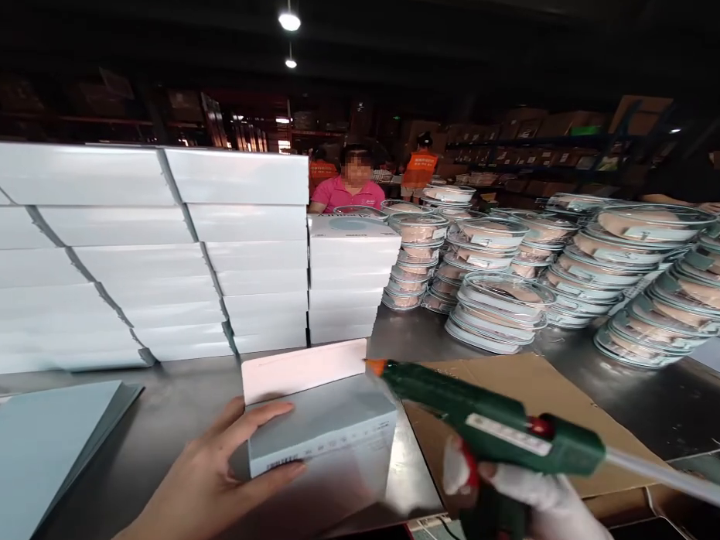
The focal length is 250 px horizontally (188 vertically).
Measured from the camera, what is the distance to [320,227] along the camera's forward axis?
0.40 m

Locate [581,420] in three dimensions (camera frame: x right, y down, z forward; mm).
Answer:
(371, 336, 426)

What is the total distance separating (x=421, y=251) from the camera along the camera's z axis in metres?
0.57

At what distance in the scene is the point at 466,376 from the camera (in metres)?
0.48

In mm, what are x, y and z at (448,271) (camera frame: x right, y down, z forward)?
(220, 7, 632)

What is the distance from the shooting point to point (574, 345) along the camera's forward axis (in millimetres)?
655

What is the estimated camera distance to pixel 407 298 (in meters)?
0.67

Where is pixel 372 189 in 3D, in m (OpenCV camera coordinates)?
(0.069, -0.619, 1.450)

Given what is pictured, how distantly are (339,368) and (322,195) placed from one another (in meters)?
1.35

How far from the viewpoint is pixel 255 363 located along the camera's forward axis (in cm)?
23.1

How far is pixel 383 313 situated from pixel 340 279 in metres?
0.33

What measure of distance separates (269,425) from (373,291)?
0.980ft

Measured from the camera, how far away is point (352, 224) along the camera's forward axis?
414 millimetres

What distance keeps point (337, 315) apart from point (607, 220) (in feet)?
1.86

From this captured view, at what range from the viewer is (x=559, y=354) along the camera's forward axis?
2.255 ft

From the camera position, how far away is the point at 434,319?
0.68m
